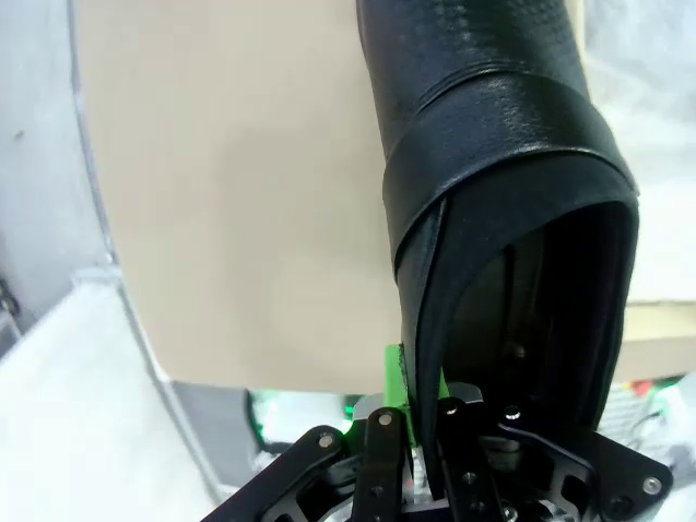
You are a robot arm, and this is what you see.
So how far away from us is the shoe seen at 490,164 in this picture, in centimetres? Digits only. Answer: 8.0
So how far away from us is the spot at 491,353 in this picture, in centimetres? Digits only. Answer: 16.0
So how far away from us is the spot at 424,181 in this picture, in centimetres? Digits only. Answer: 9.1
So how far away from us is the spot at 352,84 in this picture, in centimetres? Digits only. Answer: 32.8
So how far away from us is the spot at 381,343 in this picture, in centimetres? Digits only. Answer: 44.5
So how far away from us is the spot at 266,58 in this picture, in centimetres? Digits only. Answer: 32.5
